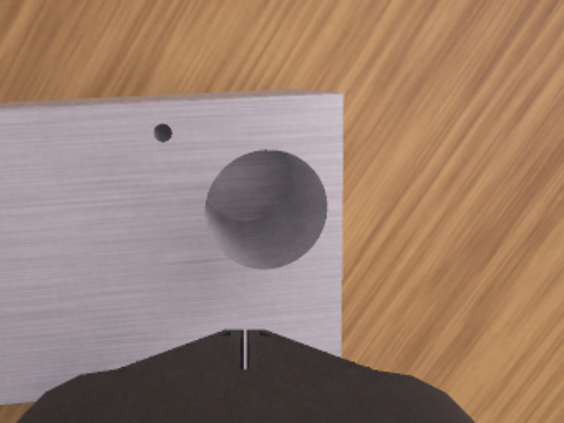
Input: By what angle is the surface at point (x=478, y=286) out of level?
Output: 0 deg.
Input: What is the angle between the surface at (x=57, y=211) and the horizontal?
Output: 0 deg.
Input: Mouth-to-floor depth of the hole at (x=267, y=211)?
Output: 2 in.
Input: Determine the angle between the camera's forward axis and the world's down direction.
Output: 19 deg.
